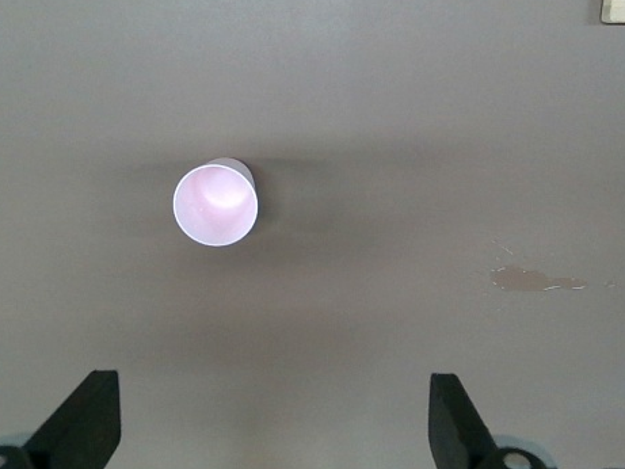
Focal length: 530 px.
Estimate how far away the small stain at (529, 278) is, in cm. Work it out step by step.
Physical size ≈ 9.8 cm
Endpoints: (491, 278), (575, 278)
Size in pixels = 575 - 491 = 84 px
Distance = focal length * physical size / size in pixels = 530 * 9.8 / 84 = 61.8 cm
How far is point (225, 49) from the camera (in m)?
0.52
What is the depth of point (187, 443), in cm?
63.6
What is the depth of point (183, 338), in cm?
59.8
